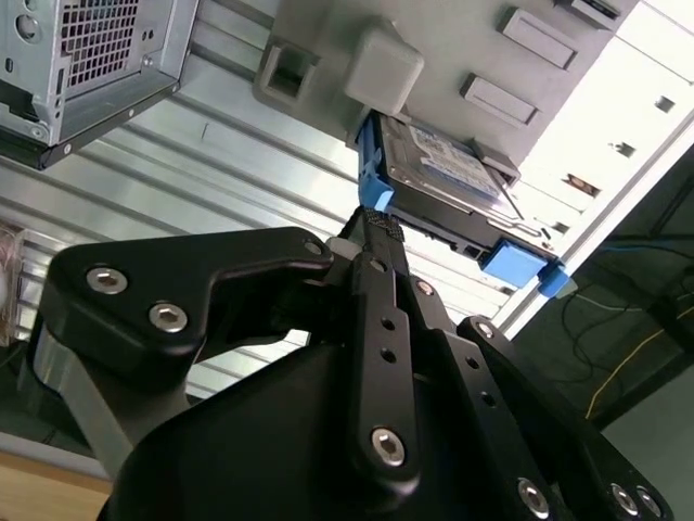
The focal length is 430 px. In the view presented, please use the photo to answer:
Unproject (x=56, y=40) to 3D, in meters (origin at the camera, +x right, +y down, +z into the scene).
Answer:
(-0.108, -0.082, 0.160)

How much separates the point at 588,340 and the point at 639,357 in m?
0.21

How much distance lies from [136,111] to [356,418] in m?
0.26

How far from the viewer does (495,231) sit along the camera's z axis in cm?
21.4

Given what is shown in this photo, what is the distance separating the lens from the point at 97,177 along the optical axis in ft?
1.23

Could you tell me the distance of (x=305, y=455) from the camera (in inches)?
2.54

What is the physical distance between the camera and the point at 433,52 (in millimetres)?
304

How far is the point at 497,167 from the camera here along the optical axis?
12.27 inches

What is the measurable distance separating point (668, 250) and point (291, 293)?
1.38 meters

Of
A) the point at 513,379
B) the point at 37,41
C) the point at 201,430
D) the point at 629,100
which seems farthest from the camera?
the point at 629,100

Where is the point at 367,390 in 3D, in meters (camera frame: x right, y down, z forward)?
(0.004, 0.022, 0.072)

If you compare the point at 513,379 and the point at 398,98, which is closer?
the point at 513,379

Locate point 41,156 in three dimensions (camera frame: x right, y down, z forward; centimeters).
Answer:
(-13.1, -4.4, 18.4)

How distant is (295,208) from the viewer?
385mm

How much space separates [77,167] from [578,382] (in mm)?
1761

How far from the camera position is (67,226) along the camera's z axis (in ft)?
1.32

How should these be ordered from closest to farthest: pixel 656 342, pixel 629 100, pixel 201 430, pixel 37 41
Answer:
pixel 201 430 < pixel 37 41 < pixel 629 100 < pixel 656 342

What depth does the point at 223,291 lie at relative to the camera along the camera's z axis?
0.295ft

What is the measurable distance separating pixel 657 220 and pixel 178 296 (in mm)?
1425

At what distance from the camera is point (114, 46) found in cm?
23.7

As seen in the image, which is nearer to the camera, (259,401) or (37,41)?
(259,401)

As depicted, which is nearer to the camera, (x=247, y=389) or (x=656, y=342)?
(x=247, y=389)
